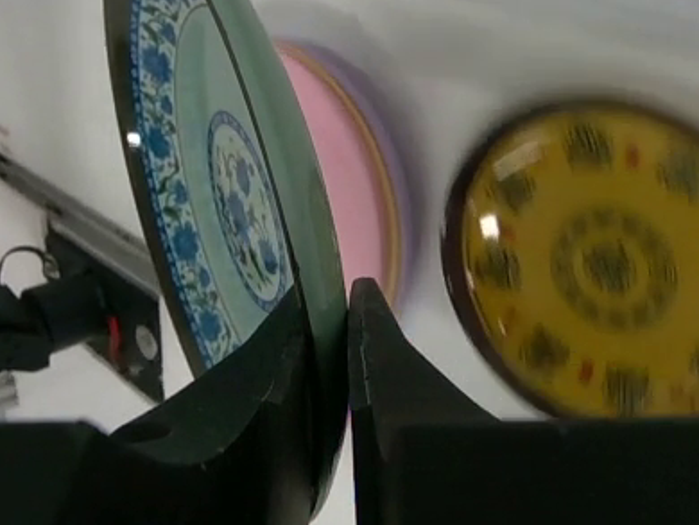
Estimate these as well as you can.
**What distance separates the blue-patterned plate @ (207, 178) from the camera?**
20.7 cm

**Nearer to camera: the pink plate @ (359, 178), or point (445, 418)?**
Point (445, 418)

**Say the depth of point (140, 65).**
20.6 cm

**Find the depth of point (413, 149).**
35.5 cm

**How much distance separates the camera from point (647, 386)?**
29.7 cm

